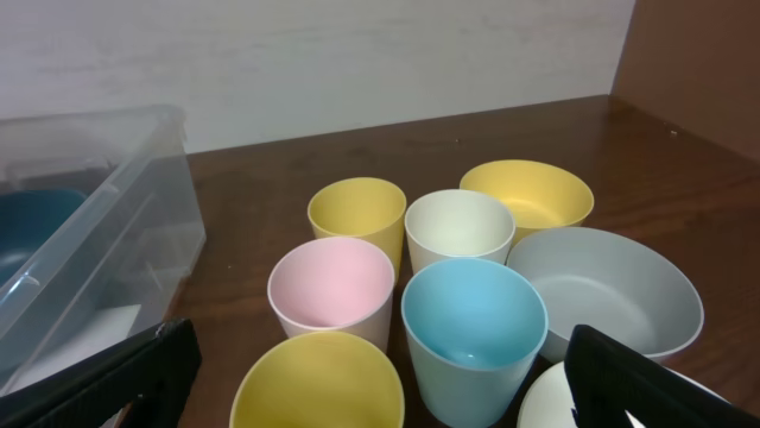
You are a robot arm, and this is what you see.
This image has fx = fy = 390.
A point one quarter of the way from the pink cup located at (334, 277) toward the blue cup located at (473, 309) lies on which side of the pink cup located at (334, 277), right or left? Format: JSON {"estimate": "right"}
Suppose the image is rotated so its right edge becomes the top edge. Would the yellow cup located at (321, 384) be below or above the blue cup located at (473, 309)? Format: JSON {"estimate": "below"}
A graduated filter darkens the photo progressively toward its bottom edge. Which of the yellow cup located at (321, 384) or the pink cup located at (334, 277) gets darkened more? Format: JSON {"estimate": "the yellow cup"}
